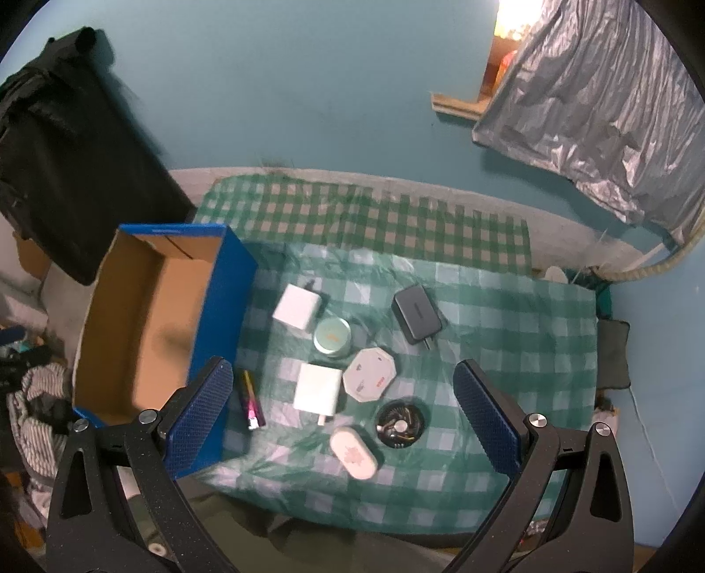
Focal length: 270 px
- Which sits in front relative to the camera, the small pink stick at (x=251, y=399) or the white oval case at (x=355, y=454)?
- the white oval case
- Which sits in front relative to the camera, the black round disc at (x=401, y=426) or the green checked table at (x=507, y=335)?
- the black round disc
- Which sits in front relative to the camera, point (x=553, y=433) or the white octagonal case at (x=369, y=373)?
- point (x=553, y=433)
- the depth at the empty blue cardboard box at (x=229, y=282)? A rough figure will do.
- 33 centimetres
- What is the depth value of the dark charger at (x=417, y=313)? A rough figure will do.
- 32 centimetres
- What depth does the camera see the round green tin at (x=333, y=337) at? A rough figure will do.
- 29 centimetres
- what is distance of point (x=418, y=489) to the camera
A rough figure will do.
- 27 centimetres
